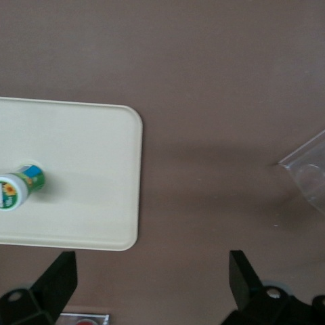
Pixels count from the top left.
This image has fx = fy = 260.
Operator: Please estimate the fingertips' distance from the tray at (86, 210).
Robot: 14.0 in.
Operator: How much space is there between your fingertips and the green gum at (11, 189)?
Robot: 12.4 in.
